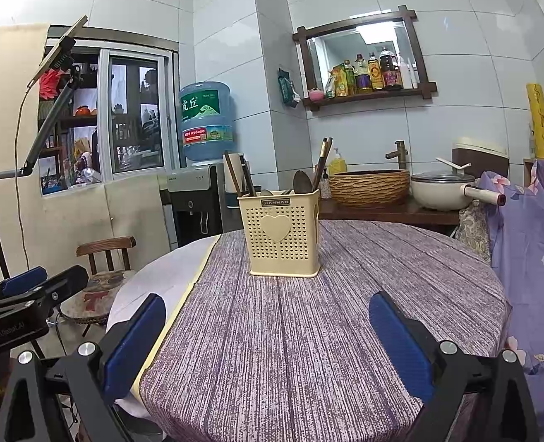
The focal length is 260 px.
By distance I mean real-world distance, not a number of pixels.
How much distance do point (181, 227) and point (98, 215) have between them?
1.414ft

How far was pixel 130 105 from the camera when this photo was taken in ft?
3.539

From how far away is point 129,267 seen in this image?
34.46 inches

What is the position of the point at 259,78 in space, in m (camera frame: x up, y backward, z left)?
(0.695, -1.100, 0.059)

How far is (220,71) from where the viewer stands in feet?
3.967

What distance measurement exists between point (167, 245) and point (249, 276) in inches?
34.84

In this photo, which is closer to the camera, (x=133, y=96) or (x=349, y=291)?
(x=349, y=291)

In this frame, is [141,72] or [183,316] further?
[141,72]

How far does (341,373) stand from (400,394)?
67 millimetres

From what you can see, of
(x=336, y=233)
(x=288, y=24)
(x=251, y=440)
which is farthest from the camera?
(x=288, y=24)

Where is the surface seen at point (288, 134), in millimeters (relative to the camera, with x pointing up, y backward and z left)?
(446, -1258, -88)

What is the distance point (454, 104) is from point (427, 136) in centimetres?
24.9

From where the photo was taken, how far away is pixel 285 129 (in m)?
1.232

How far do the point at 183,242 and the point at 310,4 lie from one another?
1.660 metres

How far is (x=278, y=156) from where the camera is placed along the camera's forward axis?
3.891 feet

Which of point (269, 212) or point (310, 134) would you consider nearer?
point (269, 212)

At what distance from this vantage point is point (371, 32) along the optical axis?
3.509 feet

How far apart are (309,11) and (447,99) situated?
1001 millimetres

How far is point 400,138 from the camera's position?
1175 millimetres

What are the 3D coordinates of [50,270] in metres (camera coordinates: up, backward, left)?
(-0.199, -0.714, 0.885)

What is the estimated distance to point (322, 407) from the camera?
17.8 centimetres

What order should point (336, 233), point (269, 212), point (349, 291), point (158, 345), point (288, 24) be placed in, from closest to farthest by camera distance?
point (158, 345)
point (349, 291)
point (269, 212)
point (336, 233)
point (288, 24)

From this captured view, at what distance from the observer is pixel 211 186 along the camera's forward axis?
1.044 m
